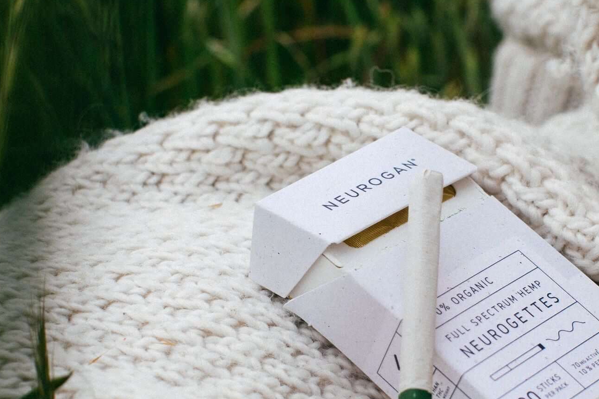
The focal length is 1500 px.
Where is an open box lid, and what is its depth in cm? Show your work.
Pixel: (340, 206)
Opposite edges: (251, 261), (435, 145)
Apparent size = sqrt((435 - 251)^2 + (261 - 145)^2) = 218 px
True size ≈ 4.7 cm
Depth = focal length * true size / apparent size = 1500 * 4.7 / 218 = 32.3 cm
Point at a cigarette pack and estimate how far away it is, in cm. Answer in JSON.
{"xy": [484, 308], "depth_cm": 32.0}
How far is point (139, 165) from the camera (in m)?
0.362
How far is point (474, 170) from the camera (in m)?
0.338
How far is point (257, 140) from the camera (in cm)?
35.5
